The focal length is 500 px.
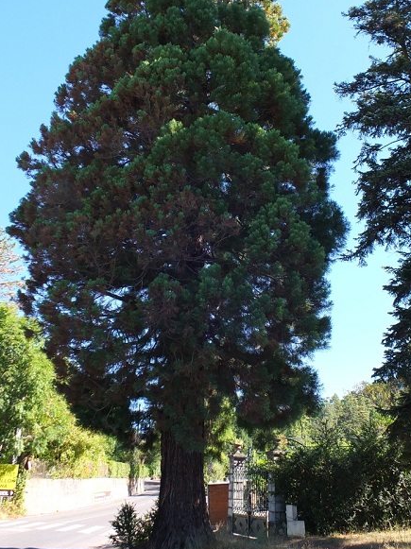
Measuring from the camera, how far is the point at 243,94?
9.21 metres

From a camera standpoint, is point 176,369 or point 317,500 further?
point 317,500

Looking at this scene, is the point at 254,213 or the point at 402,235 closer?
the point at 254,213

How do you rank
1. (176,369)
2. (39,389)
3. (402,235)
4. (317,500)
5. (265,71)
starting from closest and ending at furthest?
1. (176,369)
2. (265,71)
3. (402,235)
4. (317,500)
5. (39,389)

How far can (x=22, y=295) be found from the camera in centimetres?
1073

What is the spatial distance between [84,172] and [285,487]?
34.0ft

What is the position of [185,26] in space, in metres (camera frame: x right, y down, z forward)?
(-0.41, -5.08, 10.02)

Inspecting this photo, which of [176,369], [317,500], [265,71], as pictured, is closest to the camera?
[176,369]

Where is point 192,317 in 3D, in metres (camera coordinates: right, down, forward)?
(-0.21, 0.68, 7.90)

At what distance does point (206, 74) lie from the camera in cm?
944

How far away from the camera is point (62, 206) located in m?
9.64

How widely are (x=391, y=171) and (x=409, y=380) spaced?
4591 mm

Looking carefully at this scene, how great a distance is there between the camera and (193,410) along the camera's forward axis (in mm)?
8231

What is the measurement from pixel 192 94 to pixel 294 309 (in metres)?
4.63

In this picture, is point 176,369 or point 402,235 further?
point 402,235

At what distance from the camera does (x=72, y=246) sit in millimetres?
8610

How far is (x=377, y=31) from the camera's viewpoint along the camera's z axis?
42.6 feet

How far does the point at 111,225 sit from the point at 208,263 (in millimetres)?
1896

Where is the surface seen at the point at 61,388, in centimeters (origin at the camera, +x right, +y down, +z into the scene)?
(-290, 230, 1027)

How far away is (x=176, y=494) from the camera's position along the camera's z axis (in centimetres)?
951

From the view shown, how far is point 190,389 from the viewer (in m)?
8.27

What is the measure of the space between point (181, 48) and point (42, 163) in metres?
4.01

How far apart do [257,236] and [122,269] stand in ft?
8.19
